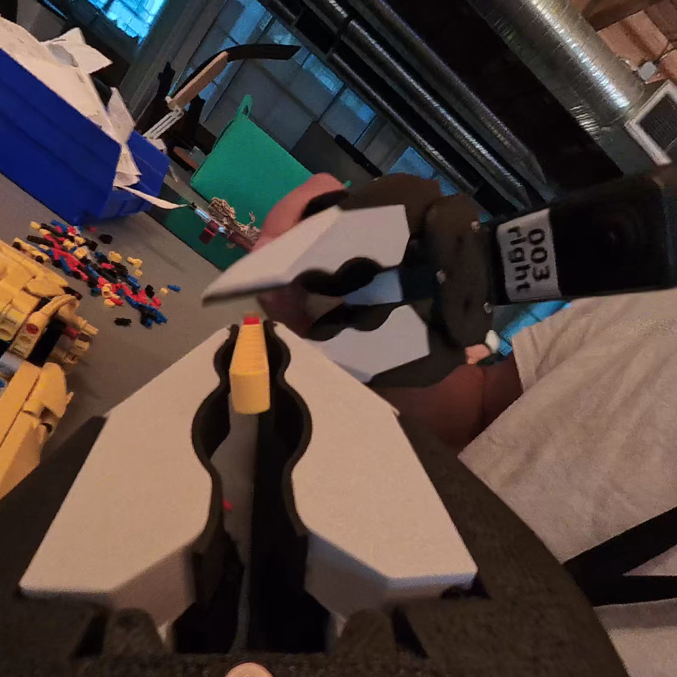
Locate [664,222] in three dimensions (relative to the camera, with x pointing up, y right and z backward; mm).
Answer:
(38, 109, -185)

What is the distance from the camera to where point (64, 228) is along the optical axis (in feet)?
1.417

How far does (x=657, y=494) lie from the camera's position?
0.259 meters

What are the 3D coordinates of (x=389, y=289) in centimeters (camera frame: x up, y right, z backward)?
(2.2, 2.2, -22.8)

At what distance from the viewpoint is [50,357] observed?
245 mm

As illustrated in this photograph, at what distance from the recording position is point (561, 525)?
10.96 inches

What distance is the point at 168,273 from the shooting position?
57.0 centimetres

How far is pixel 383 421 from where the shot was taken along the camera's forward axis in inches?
3.78

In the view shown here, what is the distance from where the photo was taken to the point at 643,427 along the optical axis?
0.288 meters

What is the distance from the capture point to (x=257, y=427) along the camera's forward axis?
0.400 m

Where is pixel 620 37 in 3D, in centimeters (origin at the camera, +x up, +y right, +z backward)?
(223.9, 205.6, -410.1)

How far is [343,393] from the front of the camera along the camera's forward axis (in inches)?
4.06

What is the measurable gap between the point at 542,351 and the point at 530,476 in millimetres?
144
